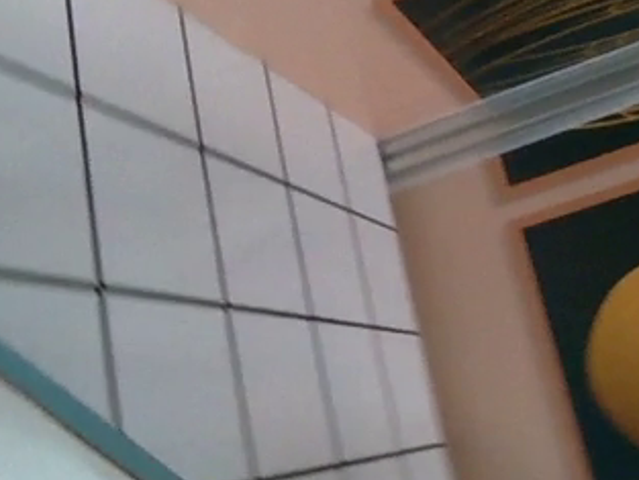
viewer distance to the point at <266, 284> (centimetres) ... 52.7
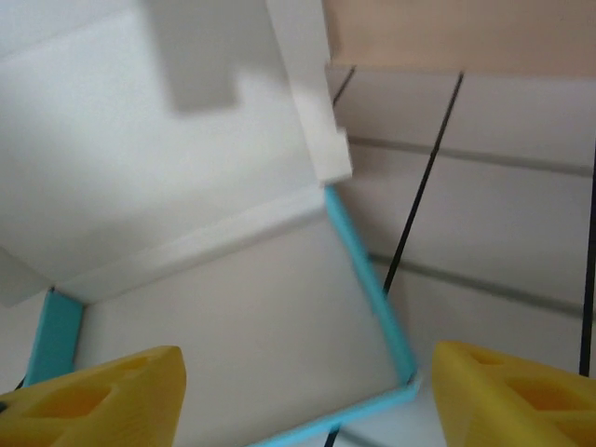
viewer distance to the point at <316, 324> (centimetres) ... 21.7
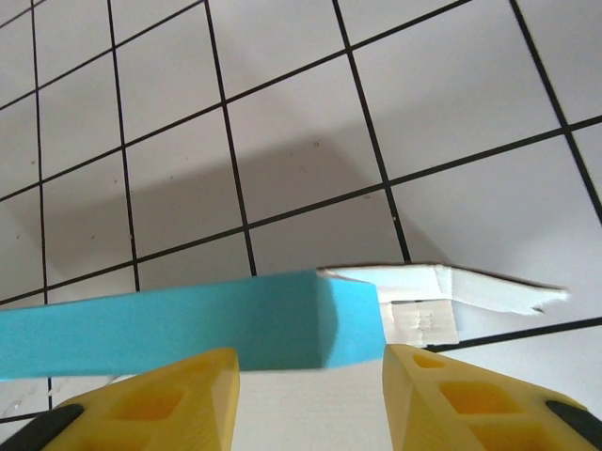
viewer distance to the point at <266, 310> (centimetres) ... 11.0
